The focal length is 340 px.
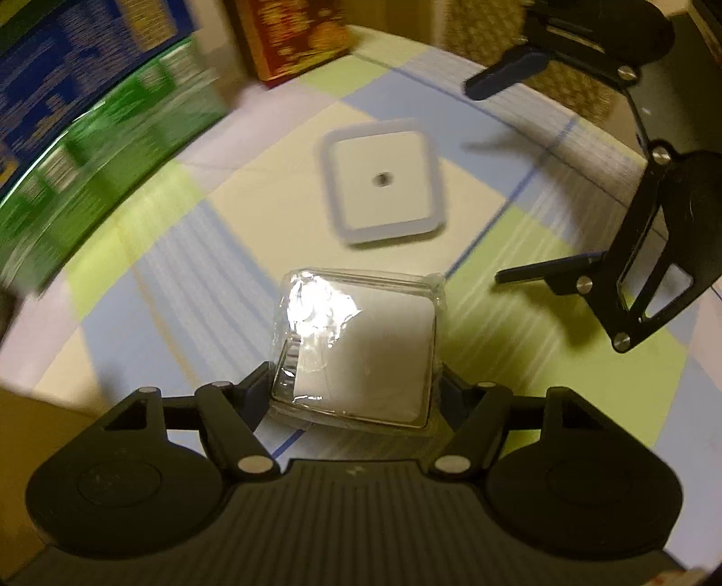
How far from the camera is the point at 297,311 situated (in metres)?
0.139

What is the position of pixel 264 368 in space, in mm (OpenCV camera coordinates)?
(-38, 34, 135)

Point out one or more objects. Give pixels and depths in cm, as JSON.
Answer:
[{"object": "wrapped white square", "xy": [361, 346], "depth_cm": 13.5}]

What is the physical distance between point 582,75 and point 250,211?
0.693 meters

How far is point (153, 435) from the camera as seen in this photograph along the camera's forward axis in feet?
0.207

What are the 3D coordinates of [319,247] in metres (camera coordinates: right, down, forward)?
(-0.022, -0.024, 0.205)

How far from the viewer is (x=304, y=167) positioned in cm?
23.7

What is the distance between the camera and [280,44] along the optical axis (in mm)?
250

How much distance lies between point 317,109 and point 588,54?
0.228 meters

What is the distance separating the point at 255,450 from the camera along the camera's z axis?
0.213 feet

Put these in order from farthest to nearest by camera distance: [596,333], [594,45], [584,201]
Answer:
1. [584,201]
2. [596,333]
3. [594,45]

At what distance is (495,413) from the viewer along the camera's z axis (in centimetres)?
8.0

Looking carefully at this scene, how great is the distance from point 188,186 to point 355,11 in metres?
0.554

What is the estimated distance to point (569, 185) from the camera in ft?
0.689

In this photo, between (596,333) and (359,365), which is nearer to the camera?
(359,365)

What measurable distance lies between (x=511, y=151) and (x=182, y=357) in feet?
0.901

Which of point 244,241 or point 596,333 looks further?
point 244,241

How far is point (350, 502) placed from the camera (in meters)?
0.050
